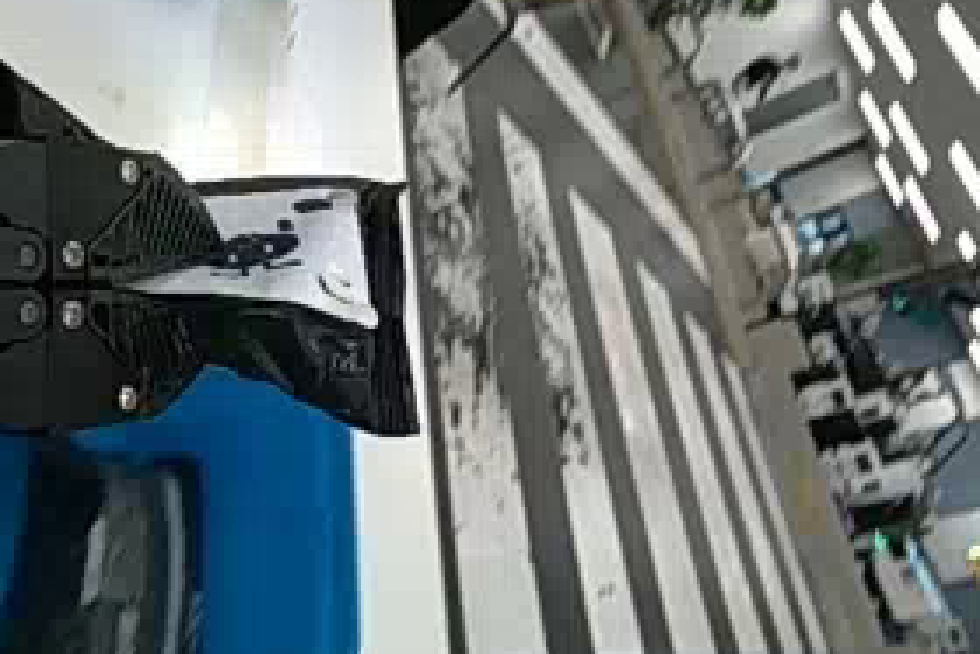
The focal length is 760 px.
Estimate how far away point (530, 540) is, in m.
2.20
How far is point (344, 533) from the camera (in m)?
0.31
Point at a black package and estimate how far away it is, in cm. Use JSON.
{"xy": [99, 624], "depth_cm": 24.1}
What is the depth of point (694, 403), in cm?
451.1
